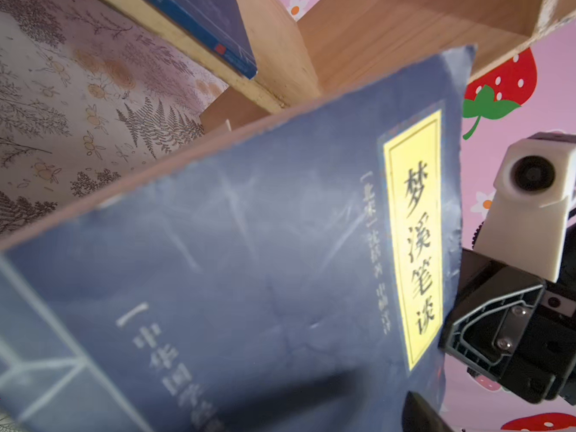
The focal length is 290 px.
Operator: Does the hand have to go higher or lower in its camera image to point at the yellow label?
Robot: up
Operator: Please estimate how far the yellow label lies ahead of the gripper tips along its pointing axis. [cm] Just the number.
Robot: 3.0
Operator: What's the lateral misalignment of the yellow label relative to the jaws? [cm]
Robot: right by 4.1
